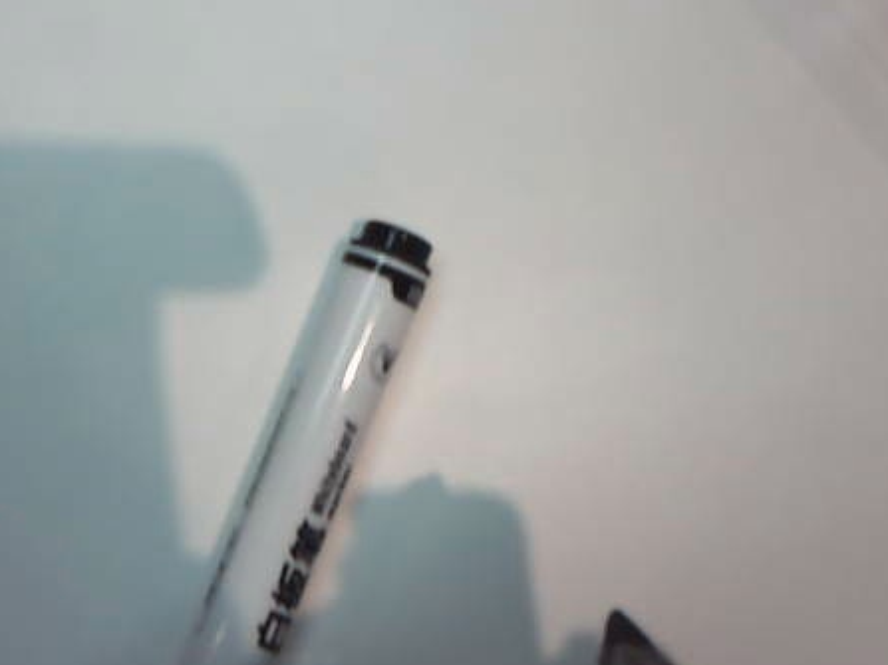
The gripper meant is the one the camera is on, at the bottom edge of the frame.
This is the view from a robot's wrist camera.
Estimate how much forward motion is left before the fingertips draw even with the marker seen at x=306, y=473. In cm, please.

roughly 4.9 cm

